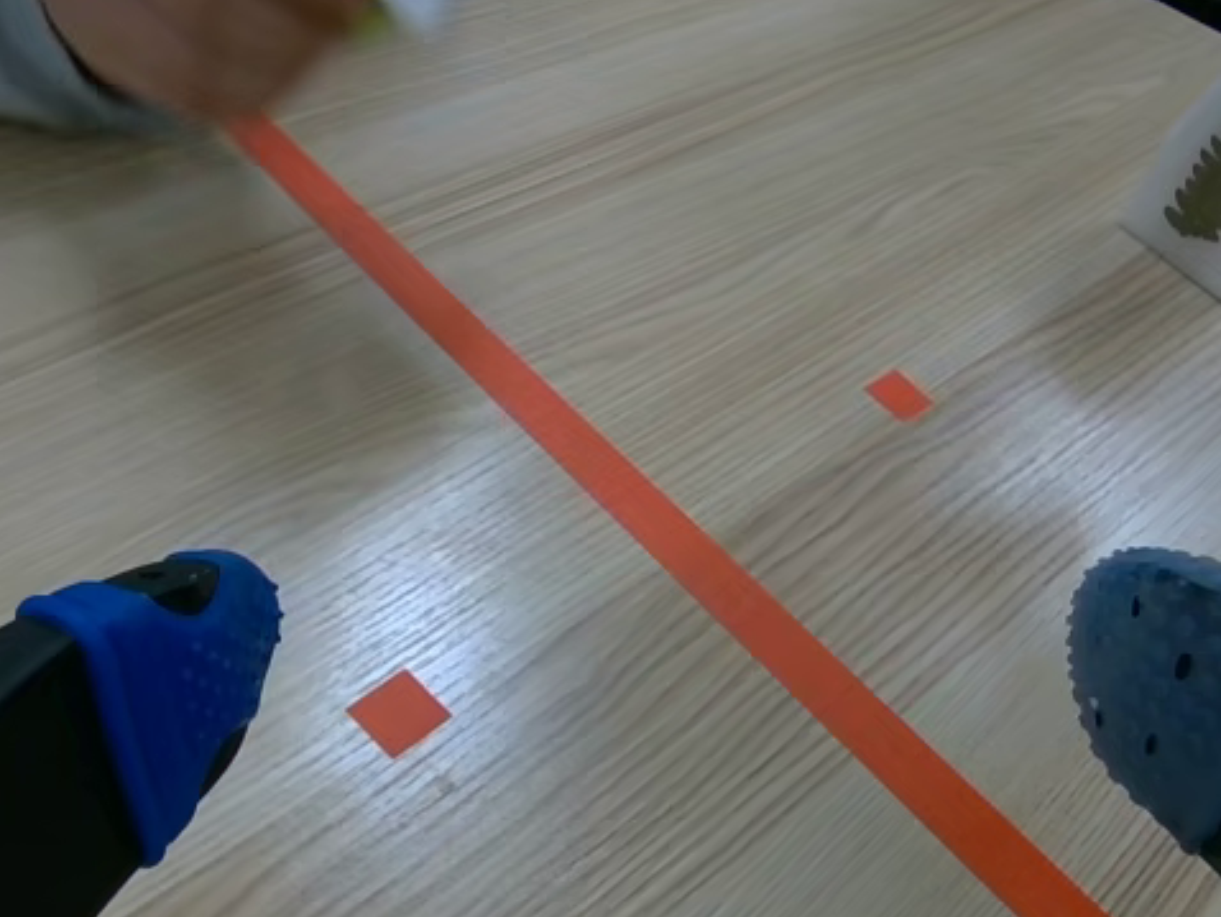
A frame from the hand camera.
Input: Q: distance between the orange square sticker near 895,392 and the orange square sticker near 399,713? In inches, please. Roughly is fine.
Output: 8
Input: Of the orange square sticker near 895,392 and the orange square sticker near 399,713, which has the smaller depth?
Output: orange square sticker near 399,713
